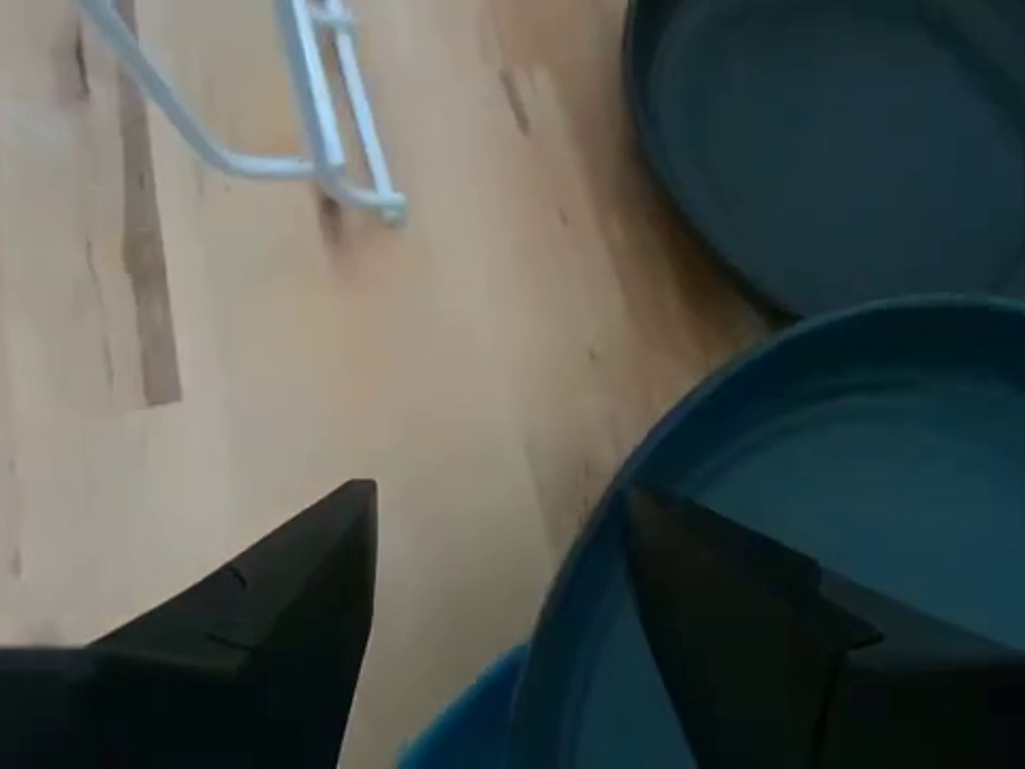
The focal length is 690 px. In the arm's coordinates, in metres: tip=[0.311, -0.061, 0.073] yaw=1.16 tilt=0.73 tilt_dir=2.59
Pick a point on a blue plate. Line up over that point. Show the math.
Blue plate: pixel (904, 438)
Spot straight below the gripper: (443, 576)
Offset right in the image ~ 0.093 m
Offset up in the image ~ 0.023 m
Image right, in the arm's axes = (cos(yaw), sin(yaw)) = (cos(1.16), sin(1.16)) = (0.399, 0.917)
Image up, in the arm's axes = (-sin(yaw), cos(yaw)) = (-0.917, 0.399)
Move = offset right * image right + offset up * image up = 0.093 * (0.399, 0.917) + 0.023 * (-0.917, 0.399) = (0.016, 0.094) m
Target = tip + move = (0.311, -0.061) + (0.016, 0.094) = (0.327, 0.033) m
Length of the move = sqrt(0.016**2 + 0.094**2) = 0.095 m
Lined up already (within 0.02 m)? 0.095 >= 0.02, so no
